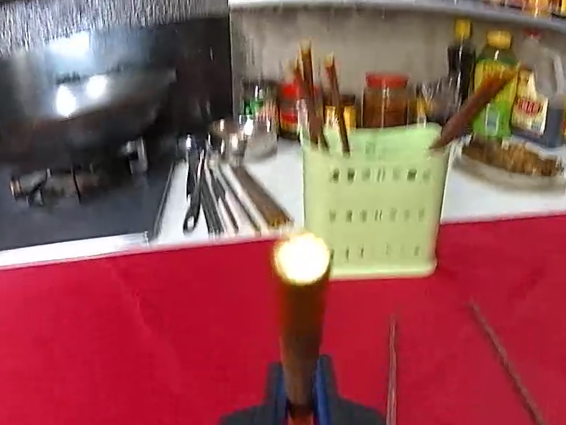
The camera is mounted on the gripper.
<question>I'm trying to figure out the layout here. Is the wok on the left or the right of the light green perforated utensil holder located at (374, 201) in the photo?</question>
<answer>Left.</answer>
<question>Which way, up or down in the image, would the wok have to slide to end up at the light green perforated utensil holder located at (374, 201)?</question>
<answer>Down.</answer>
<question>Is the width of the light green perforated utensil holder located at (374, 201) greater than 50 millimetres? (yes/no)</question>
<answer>Yes.</answer>
